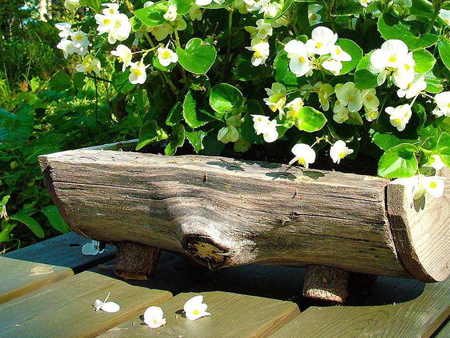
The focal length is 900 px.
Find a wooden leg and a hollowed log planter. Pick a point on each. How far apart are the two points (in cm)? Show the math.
Wooden leg: pixel (136, 260), depth ≈ 106.6 cm
Hollowed log planter: pixel (257, 214), depth ≈ 95.6 cm
Difference across the image ≈ 16.1 cm
Depth difference = 106.6 - 95.6 = 11.0 cm
Distance = sqrt(difference across the image^2 + depth difference^2) = sqrt(16.1^2 + 11.0^2) = 19.5 cm
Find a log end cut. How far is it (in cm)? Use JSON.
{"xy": [431, 223], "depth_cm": 94.1}
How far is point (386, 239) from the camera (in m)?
0.904
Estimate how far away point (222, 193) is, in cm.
97.0
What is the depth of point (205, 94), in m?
1.071
